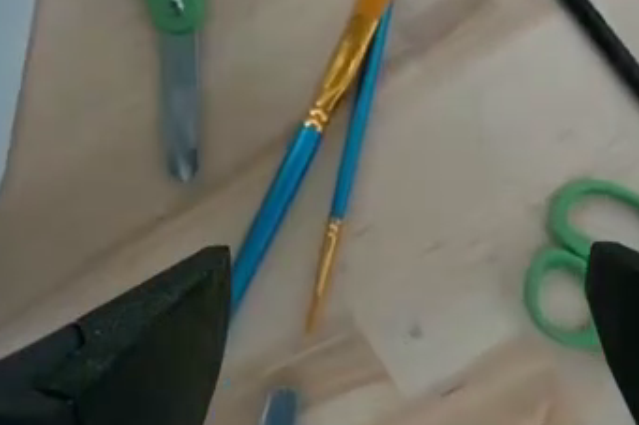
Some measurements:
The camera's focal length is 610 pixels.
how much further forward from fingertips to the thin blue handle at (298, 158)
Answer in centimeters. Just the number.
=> 9.0
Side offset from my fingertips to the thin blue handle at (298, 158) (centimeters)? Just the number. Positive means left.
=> +2.9
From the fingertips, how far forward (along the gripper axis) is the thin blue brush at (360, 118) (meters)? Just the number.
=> 0.097
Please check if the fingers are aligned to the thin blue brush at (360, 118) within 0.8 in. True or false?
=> True.
